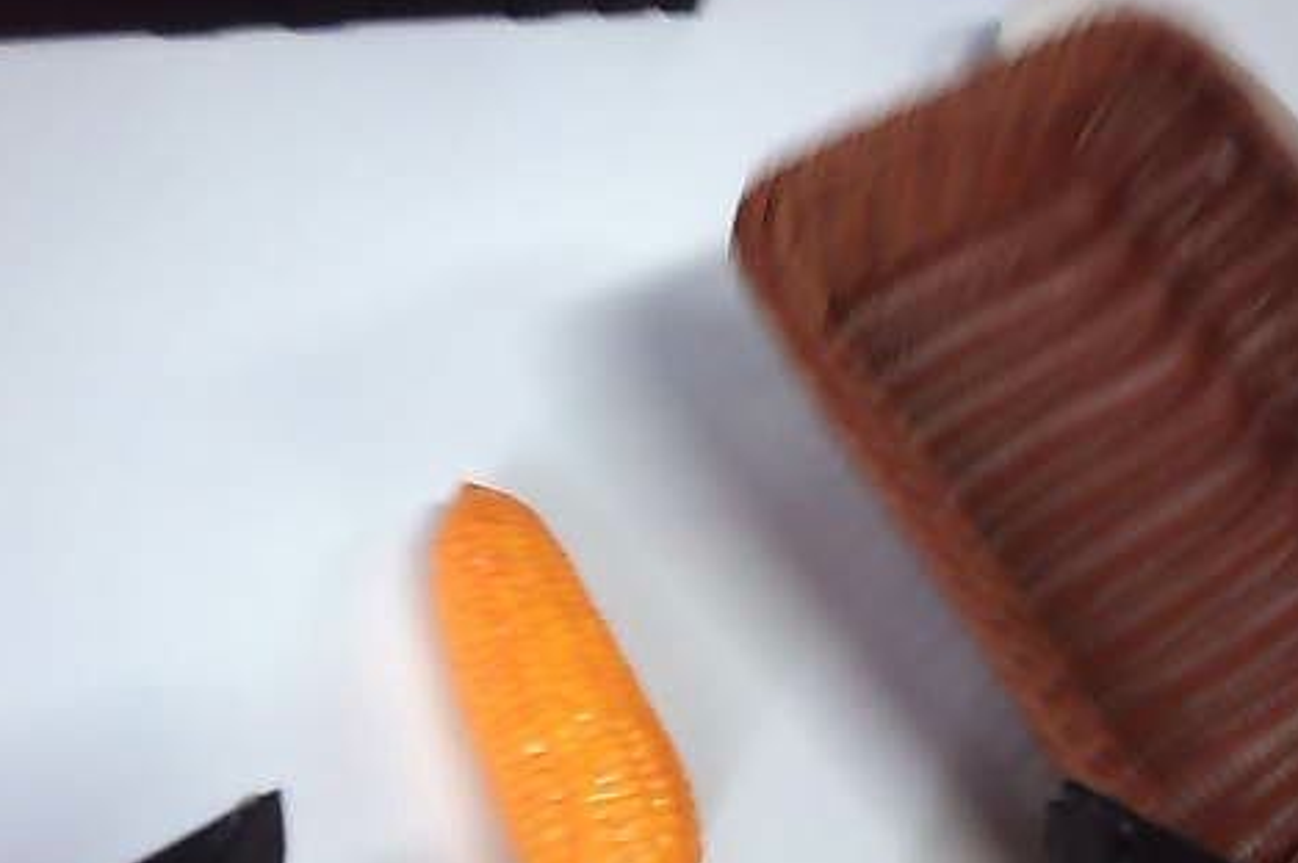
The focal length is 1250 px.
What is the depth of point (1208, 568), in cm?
40.6
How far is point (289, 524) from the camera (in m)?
0.373
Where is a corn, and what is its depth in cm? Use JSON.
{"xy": [579, 762], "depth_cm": 30.9}
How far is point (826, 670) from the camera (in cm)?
40.6
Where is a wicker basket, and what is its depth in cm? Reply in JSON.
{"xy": [1066, 291], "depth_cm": 43.5}
